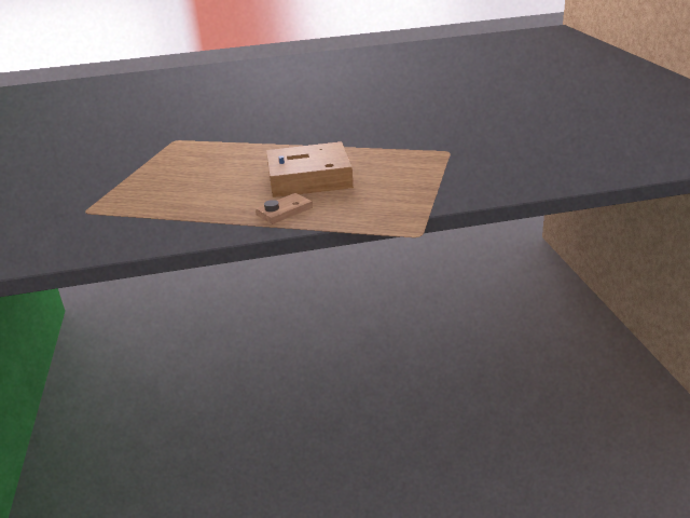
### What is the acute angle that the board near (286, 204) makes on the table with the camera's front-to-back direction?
Around 53°

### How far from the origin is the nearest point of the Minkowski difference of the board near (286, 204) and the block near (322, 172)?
Around 1.8 centimeters

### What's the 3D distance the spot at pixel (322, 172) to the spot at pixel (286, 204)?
Around 9.6 centimeters

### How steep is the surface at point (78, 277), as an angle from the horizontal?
Around 90°

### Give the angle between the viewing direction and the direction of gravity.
Around 59°

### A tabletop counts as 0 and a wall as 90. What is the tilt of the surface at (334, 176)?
Around 90°

